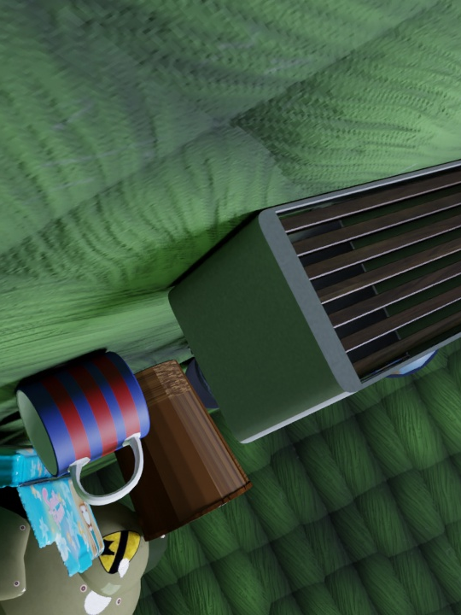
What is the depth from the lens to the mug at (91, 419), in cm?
60.8
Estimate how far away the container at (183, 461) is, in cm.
88.9
